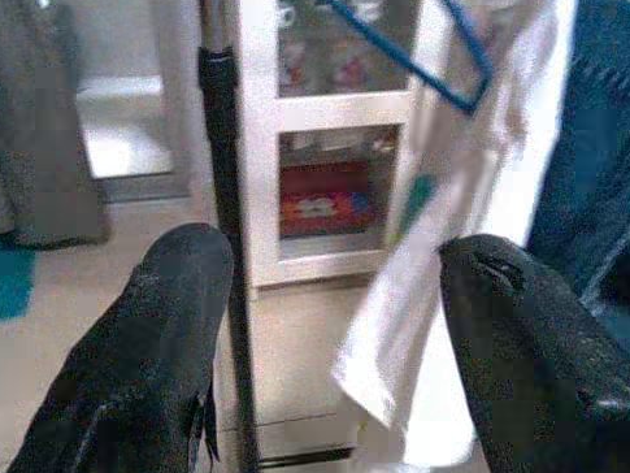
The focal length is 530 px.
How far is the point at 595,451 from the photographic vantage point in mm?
62

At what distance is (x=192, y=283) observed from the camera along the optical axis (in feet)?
0.26

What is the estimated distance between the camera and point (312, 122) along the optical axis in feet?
3.08

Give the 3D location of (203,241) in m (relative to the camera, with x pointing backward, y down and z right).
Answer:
(-0.093, 0.001, -0.020)

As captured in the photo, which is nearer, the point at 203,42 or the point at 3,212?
the point at 203,42

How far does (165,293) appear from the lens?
0.244 ft

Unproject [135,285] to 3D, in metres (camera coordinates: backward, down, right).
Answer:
(-0.077, 0.007, -0.027)

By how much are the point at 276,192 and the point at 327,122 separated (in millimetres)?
171

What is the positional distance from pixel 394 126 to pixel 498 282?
942 mm

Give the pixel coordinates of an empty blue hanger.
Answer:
[415, 31]

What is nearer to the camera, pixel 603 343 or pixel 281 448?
pixel 603 343

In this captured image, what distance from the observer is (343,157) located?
103.5cm

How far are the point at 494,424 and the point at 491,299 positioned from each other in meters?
0.02

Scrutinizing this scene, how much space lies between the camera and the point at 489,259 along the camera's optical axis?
8.5cm

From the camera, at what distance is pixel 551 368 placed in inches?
2.61

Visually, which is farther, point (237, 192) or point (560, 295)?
point (237, 192)

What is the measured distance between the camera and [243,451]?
0.71 m

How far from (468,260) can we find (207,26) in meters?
0.32
